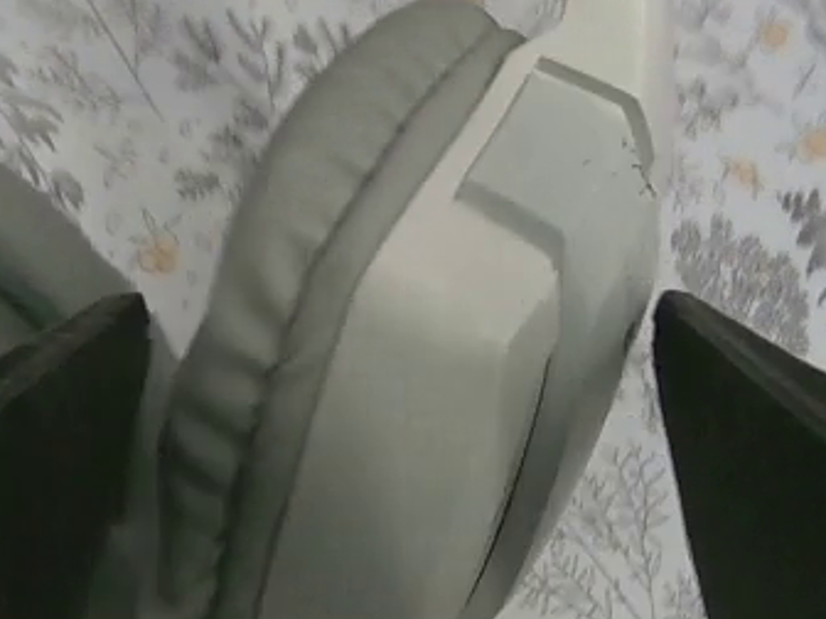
In top-left-origin pixel coordinates, would checking whether the y of the padded earcup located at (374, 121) is below the y of the headphones numerically return true? -> yes
In a NumPy image array indexed as img[row, col] with row 0 at the top, is the row index of the padded earcup smaller than that of the headphones? -> yes
